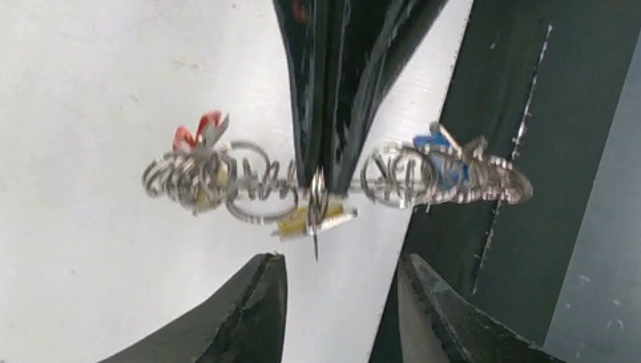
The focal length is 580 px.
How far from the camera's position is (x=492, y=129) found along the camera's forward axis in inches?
17.09

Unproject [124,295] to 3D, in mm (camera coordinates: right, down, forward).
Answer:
(-150, 88, 450)

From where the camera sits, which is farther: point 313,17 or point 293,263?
point 293,263

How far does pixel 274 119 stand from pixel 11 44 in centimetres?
20.8

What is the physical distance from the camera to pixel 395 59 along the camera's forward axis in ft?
0.542

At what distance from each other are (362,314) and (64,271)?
23.2cm

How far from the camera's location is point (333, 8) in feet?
0.416

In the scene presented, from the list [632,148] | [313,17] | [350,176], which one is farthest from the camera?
[632,148]

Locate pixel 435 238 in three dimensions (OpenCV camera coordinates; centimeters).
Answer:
(8.8, 4.4, 43.8)

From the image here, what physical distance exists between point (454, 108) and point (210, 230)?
0.207 meters

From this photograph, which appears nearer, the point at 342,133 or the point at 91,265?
the point at 342,133

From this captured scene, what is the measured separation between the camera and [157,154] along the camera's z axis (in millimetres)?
446

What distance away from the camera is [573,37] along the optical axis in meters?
0.427

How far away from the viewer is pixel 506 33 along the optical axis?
0.429 meters

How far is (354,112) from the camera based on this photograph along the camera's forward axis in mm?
144

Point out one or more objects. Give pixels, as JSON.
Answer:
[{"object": "keyring", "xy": [318, 202]}]

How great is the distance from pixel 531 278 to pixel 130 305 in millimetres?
309

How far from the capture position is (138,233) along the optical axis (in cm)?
44.8
